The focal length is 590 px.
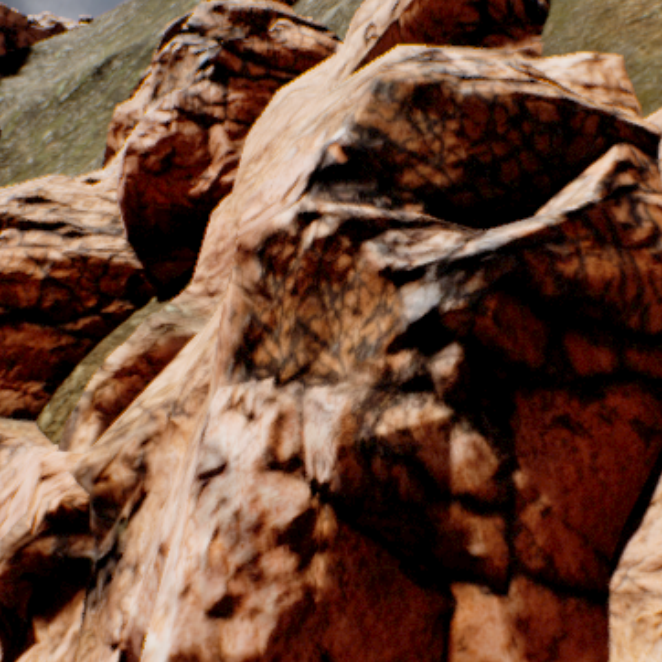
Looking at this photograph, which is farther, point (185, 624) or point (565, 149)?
point (565, 149)

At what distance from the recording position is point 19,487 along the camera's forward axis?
2014 cm

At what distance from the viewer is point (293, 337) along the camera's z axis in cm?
988

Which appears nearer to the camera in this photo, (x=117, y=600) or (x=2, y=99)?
(x=117, y=600)

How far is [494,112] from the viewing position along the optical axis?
1117 centimetres

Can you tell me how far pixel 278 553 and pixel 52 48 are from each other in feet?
272

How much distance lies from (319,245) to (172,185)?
1994 centimetres

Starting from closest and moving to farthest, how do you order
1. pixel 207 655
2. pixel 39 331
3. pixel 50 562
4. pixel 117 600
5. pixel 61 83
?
1. pixel 207 655
2. pixel 117 600
3. pixel 50 562
4. pixel 39 331
5. pixel 61 83

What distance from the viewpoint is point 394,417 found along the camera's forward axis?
8197 millimetres

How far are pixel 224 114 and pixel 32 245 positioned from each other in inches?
444

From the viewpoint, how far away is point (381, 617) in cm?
769

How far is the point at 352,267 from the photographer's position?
9536 millimetres

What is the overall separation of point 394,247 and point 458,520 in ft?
14.3

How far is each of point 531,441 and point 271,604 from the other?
4236 millimetres

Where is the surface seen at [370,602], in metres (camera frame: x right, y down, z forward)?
(0.55, 3.75, 7.72)

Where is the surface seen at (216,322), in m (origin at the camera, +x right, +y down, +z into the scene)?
(-3.16, -0.16, 16.52)

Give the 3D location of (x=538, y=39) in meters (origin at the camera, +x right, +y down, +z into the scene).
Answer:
(7.17, -9.89, 20.82)

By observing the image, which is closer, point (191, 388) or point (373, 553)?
point (373, 553)

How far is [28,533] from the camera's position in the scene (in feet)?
54.5

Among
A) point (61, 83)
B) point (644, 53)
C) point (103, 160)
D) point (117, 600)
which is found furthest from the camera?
point (61, 83)

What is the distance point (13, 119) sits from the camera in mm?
66412

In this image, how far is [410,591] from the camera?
7.77 meters

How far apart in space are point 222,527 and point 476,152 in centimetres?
785
